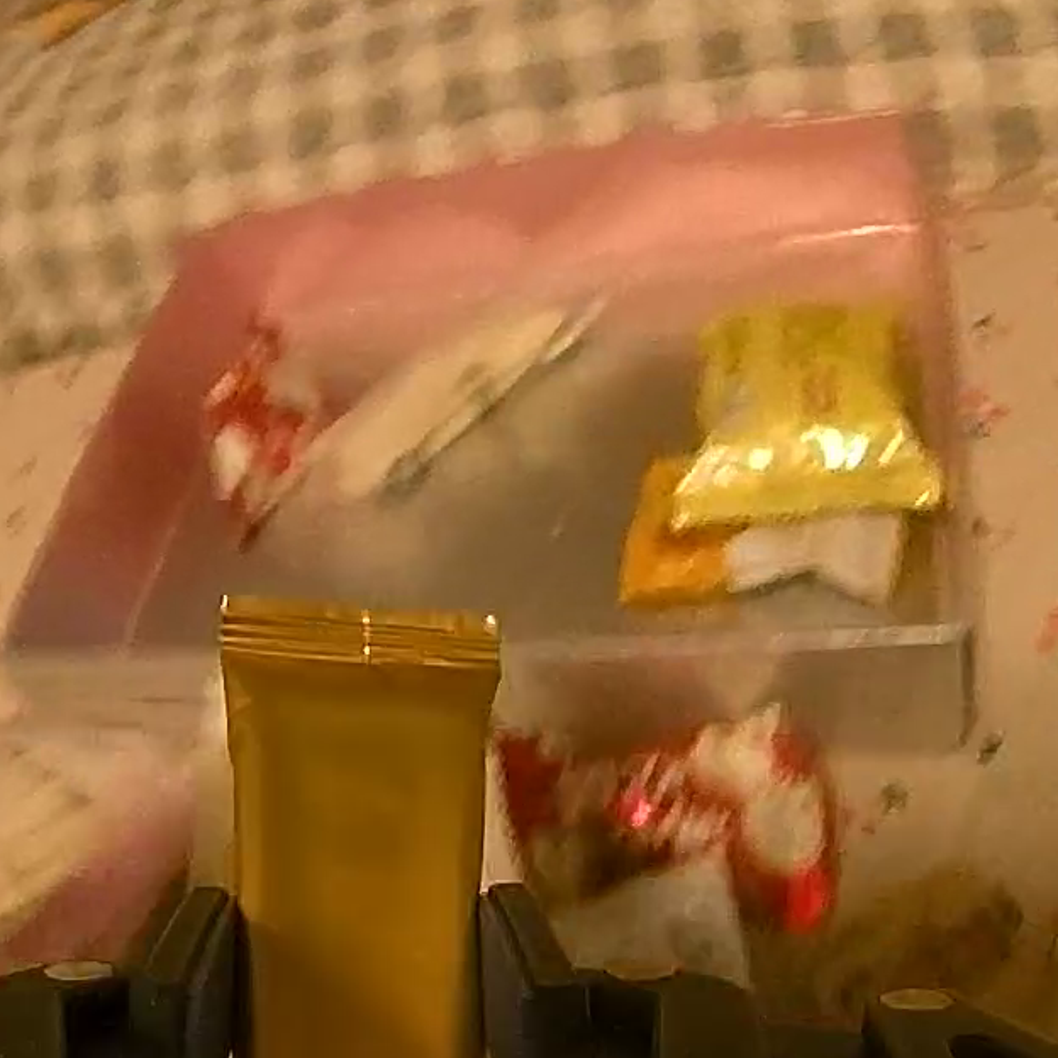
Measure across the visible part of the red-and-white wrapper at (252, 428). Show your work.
Real size ~ 3.7 cm
Edges: (207, 396), (304, 464)
Apparent size = sqrt((304 - 207)**2 + (464 - 396)**2) = 118 px
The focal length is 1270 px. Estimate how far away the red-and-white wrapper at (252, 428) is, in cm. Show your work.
Depth = focal length * real size / apparent size = 1270 * 3.7 / 118 = 39.8 cm
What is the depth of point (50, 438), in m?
0.492
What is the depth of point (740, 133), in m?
0.368
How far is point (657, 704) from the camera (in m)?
0.273
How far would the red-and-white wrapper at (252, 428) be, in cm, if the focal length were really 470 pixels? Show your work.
Depth = focal length * real size / apparent size = 470 * 3.7 / 118 = 14.7 cm
